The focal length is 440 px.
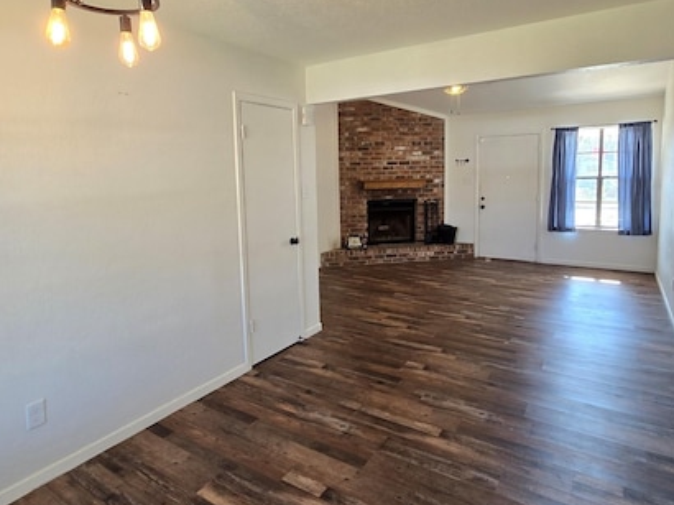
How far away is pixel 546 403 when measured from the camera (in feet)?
9.19

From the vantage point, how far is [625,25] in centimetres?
240

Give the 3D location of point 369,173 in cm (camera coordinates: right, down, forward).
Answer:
(53, -131, 717)

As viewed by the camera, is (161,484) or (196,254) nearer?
(161,484)

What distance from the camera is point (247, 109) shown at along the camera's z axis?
3.15 m

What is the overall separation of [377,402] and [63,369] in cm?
178

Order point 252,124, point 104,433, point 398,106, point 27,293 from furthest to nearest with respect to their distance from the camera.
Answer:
point 398,106 → point 252,124 → point 104,433 → point 27,293

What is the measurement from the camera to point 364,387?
3.09 metres

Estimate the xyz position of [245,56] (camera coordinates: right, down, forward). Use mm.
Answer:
(-646, -1401, 3090)

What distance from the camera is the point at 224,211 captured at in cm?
306

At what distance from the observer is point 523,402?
2823mm

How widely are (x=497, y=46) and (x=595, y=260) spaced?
16.0 feet

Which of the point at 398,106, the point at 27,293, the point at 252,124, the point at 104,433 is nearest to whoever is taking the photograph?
the point at 27,293

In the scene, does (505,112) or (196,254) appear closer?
(196,254)

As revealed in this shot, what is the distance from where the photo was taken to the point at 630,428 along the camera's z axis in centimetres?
252

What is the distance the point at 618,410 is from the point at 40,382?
317 centimetres

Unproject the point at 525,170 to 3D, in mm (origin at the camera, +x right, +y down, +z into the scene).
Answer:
(2962, -1315, 6877)

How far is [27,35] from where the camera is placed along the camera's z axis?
1.98 metres

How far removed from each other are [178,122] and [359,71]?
1481 mm

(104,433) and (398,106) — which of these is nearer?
(104,433)

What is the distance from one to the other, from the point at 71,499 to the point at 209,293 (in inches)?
50.8

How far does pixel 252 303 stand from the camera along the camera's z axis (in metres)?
3.39

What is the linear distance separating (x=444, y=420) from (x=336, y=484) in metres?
0.81
